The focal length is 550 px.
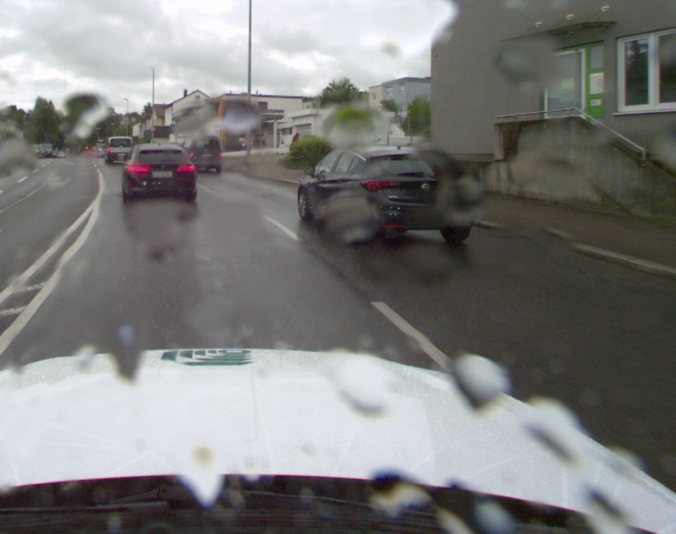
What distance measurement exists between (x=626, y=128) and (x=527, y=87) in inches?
104

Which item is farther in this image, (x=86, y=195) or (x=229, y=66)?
(x=229, y=66)

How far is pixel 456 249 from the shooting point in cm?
801

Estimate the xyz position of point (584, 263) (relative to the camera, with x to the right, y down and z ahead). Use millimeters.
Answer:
(2780, -145, 7613)

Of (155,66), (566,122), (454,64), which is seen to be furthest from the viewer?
(155,66)

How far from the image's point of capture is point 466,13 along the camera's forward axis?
1621cm

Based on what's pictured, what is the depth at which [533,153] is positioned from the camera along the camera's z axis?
1375 cm

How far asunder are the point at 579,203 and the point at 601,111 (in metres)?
2.63

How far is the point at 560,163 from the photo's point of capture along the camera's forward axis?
13186 millimetres

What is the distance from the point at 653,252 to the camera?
309 inches

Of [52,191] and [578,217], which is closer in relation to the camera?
[578,217]

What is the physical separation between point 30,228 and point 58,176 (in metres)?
13.6

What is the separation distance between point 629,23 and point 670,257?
7.84m

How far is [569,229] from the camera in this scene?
9.43 m

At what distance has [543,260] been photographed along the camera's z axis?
24.9ft

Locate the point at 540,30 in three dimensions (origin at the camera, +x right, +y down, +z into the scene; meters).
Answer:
(4.96, -5.93, 14.56)

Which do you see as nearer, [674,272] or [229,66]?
[674,272]

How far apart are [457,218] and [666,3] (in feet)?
28.4

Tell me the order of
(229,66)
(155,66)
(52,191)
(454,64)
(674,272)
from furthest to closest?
(155,66) → (229,66) → (454,64) → (52,191) → (674,272)

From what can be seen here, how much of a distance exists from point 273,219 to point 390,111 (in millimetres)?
44748

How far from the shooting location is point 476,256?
7.87 metres

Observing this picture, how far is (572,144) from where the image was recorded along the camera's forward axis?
41.5ft

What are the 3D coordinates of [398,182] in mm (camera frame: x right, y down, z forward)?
(747, -1128, 7690)
